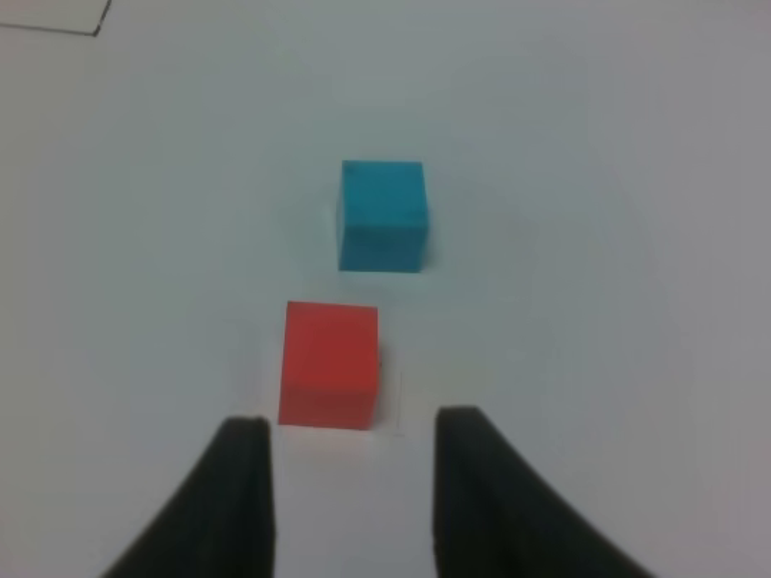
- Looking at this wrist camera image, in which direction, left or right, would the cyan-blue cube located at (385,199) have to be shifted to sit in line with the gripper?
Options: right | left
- left
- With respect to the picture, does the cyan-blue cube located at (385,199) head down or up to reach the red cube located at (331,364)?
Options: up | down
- down
